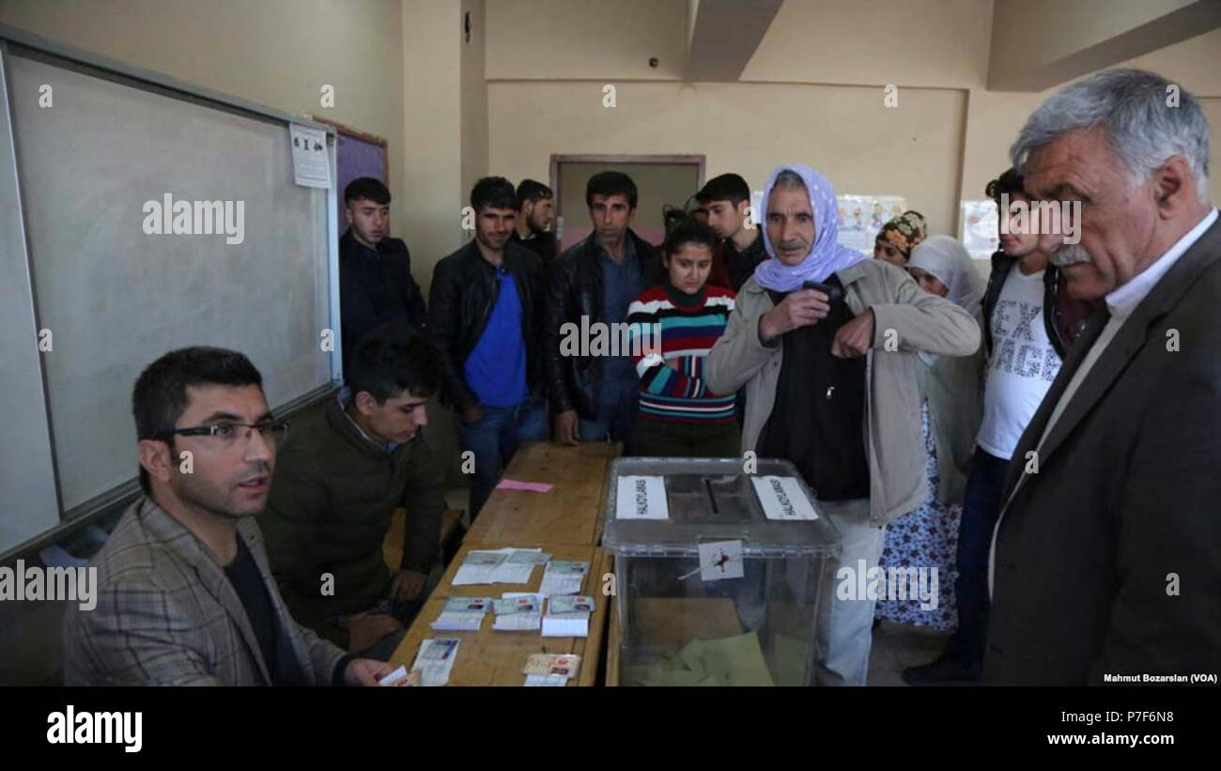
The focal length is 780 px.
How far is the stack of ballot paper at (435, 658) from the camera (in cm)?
133.5
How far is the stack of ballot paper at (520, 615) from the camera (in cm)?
149.6
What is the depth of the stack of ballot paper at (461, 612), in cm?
148.8
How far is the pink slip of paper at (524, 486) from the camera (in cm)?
233.8
